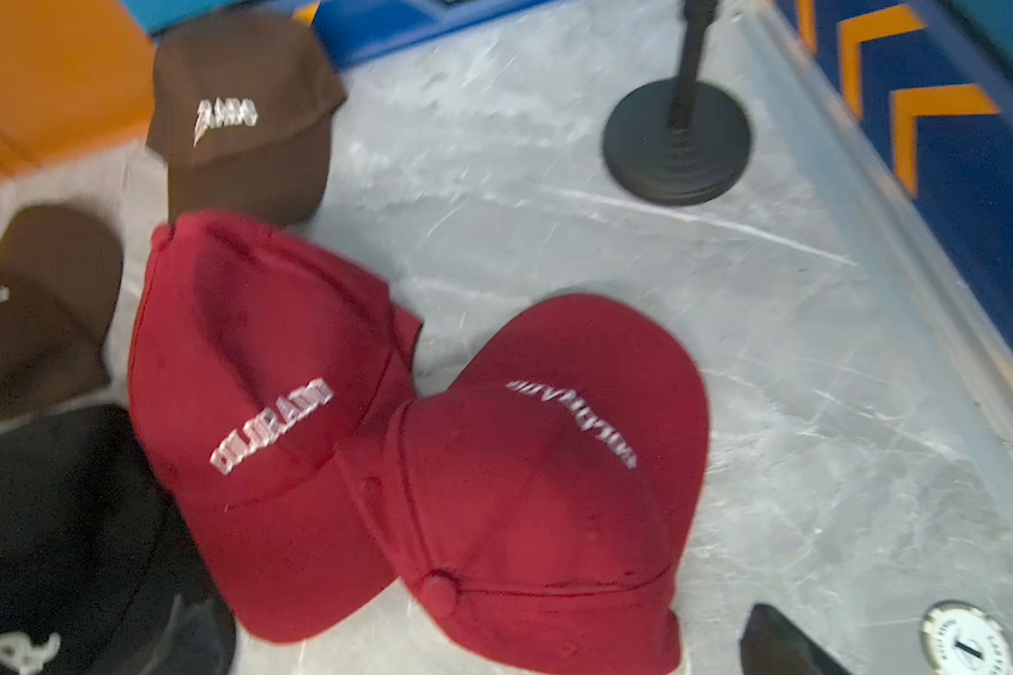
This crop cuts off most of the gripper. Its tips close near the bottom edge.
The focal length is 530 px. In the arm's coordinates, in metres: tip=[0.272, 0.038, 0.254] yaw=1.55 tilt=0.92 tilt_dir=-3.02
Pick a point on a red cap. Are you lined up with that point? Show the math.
Red cap: at (270, 338)
Spot straight below the gripper: (542, 619)
Gap right in the image ~ -0.158 m
Gap up in the image ~ 0.139 m
Image right, in the arm's axes = (cos(yaw), sin(yaw)) = (cos(1.55), sin(1.55)) = (0.021, 1.000)
Image up, in the arm's axes = (-sin(yaw), cos(yaw)) = (-1.000, 0.021)
Move = gap right * image right + gap up * image up = -0.158 * (0.021, 1.000) + 0.139 * (-1.000, 0.021) = (-0.142, -0.155) m
New position = tip + move = (0.272, 0.038) + (-0.142, -0.155) = (0.130, -0.117) m
Length of the move = sqrt((-0.142)**2 + (-0.155)**2) = 0.210 m
Lined up (within 0.02 m)? 0.210 >= 0.02, so no
